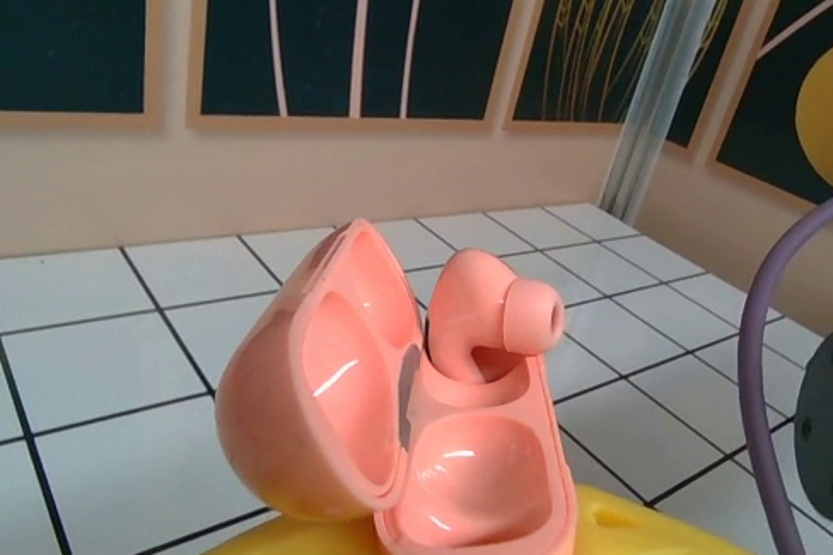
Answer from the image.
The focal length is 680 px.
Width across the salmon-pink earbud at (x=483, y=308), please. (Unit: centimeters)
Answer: Approximately 1.9 cm.
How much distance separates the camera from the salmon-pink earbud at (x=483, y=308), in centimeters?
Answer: Approximately 10.2 cm.
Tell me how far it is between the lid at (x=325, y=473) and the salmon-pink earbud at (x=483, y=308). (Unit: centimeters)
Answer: Approximately 4.7 cm.
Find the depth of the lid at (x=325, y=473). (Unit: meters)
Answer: Approximately 0.060 m.
